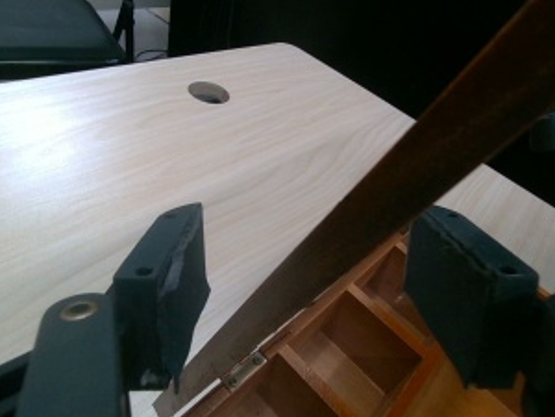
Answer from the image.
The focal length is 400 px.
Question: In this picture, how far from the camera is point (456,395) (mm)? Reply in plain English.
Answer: In this image, the depth of point (456,395) is roughly 268 mm.

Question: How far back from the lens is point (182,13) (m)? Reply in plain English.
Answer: Along the camera's viewing axis, point (182,13) is 1.422 m out.

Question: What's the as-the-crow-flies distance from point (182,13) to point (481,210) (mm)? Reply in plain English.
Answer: The distance of point (182,13) from point (481,210) is about 1321 mm.

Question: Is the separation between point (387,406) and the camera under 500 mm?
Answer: yep

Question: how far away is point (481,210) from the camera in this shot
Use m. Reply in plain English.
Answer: From the viewpoint of this photo, point (481,210) is 0.455 m away.

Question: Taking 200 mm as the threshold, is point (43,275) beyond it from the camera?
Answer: yep

